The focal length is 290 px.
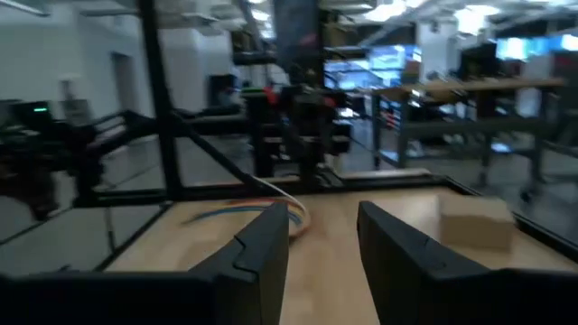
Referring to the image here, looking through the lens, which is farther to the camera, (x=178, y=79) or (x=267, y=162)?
(x=178, y=79)

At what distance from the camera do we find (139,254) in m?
0.516

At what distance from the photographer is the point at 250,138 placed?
1115mm

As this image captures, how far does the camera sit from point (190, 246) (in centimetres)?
53.2

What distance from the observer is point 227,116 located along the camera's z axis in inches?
42.22

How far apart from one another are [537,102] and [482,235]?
2.662 meters

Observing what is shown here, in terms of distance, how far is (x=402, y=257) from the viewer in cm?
6.6

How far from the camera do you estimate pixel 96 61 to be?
464.9 cm

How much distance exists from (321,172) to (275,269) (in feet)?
2.446

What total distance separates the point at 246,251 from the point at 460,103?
288.2 centimetres

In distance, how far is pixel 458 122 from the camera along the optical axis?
7.361 ft

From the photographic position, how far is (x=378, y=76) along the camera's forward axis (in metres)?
4.987

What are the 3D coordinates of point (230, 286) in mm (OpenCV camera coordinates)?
(-9, 19, 45)

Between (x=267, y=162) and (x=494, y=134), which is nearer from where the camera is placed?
(x=267, y=162)

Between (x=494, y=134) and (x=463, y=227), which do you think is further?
(x=494, y=134)

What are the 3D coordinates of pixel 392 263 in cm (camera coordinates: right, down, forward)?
(2.5, 2.4, 7.2)

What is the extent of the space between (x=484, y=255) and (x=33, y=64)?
536.6cm
